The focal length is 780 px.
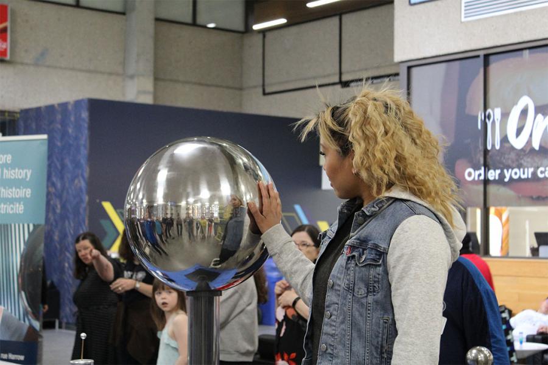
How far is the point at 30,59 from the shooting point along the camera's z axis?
1316cm

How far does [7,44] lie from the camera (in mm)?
12797

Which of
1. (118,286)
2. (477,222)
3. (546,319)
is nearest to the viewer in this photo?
(118,286)

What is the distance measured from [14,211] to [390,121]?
4172mm

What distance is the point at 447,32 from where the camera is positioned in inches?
271

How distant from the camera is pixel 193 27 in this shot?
15383 millimetres

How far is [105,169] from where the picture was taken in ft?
34.8

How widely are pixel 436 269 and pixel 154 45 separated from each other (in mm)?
13817

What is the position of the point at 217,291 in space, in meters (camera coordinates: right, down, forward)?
(-0.11, 0.22, 1.57)

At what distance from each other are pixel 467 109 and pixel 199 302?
19.1 feet

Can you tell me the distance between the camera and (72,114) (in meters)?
10.8

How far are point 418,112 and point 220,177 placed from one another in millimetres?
5919

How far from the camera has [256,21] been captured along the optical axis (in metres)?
15.5

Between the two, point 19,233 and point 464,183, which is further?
point 464,183

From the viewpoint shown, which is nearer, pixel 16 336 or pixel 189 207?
pixel 189 207

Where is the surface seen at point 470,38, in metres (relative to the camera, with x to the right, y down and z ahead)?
(1.70, -1.25, 6.73)

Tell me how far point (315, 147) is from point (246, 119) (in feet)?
5.15

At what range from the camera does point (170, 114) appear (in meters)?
11.4

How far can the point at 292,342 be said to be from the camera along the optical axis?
3596 millimetres

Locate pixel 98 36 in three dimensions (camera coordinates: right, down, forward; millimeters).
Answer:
(-3150, -2615, 13961)

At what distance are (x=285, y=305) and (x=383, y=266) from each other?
7.27 feet

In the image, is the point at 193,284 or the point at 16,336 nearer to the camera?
the point at 193,284

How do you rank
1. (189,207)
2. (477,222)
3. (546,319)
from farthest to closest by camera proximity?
(477,222) > (546,319) > (189,207)
